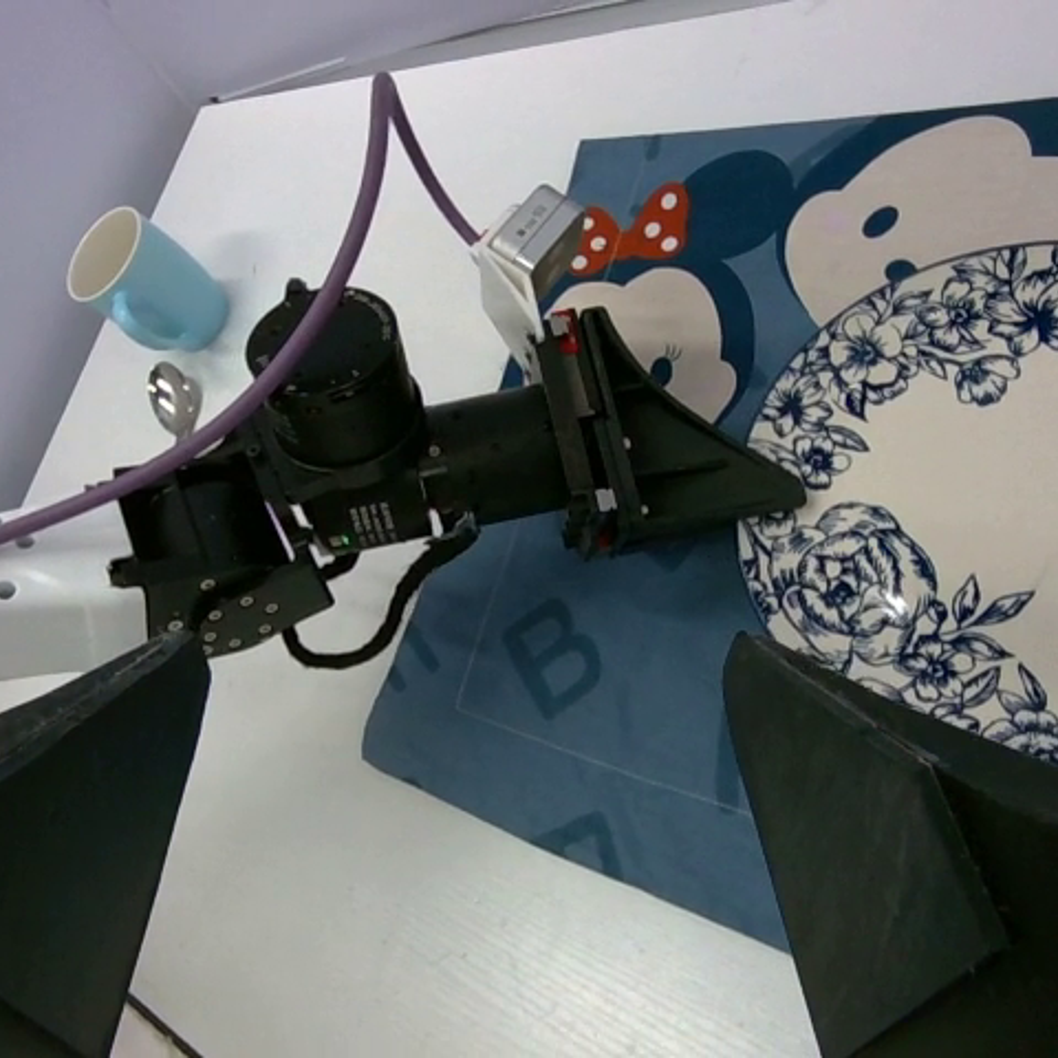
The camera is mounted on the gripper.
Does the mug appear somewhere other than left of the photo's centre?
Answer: No
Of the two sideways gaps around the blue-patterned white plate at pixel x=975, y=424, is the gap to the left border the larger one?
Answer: Yes
